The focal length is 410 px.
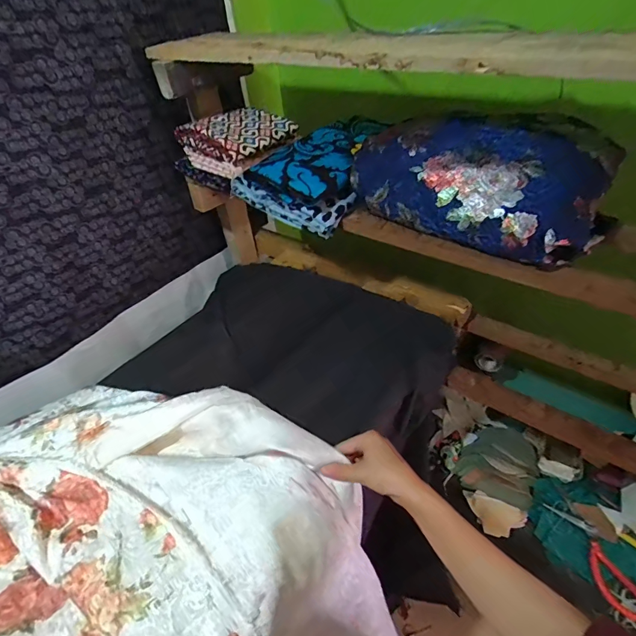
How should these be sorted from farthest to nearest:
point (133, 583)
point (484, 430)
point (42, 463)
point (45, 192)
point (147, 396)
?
point (484, 430) > point (45, 192) > point (147, 396) > point (42, 463) > point (133, 583)

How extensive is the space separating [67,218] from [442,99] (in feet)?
2.504

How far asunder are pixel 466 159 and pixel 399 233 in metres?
0.128

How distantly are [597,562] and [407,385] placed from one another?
1.312 feet

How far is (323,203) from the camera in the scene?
24.22 inches

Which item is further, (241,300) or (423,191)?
(241,300)

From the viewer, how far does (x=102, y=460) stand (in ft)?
1.723

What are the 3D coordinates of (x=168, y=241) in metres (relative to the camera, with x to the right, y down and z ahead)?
(-0.340, -0.174, 0.922)

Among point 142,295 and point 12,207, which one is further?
point 142,295

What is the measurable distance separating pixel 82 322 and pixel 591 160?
2.951 feet

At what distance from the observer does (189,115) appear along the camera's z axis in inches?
31.55

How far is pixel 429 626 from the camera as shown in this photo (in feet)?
3.508

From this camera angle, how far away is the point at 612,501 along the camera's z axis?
27.50 inches

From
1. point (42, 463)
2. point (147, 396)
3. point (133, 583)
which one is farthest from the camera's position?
point (147, 396)

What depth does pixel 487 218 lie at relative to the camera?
0.482 meters

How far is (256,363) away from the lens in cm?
95.2

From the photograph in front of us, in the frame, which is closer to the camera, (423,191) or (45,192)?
(423,191)

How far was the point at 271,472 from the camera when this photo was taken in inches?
19.86

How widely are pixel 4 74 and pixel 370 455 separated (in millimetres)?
756

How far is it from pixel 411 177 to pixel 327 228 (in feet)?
0.463

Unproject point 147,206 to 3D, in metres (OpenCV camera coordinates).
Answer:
(-0.360, -0.237, 0.858)

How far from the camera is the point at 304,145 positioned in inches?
26.39

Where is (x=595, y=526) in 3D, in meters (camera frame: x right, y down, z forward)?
(0.456, 0.341, 0.664)
